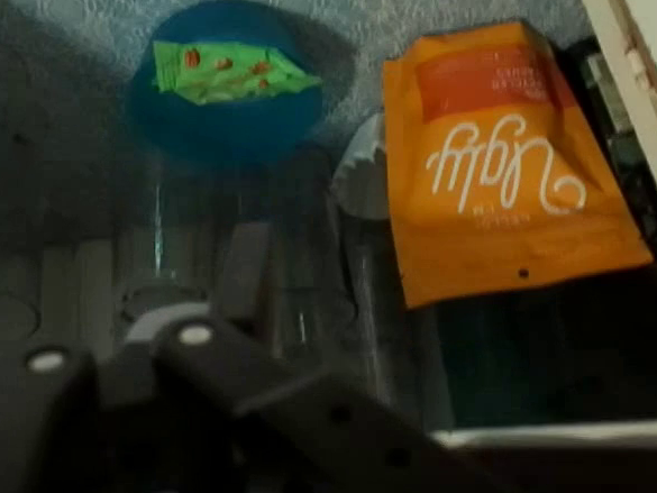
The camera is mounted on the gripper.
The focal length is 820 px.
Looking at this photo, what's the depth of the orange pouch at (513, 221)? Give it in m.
About 0.474 m
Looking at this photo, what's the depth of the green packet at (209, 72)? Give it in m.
About 0.472 m
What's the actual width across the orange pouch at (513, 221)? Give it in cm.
About 12.8 cm
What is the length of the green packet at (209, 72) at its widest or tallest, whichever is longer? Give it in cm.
About 9.2 cm
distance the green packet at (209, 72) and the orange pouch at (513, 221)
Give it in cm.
About 19.5 cm
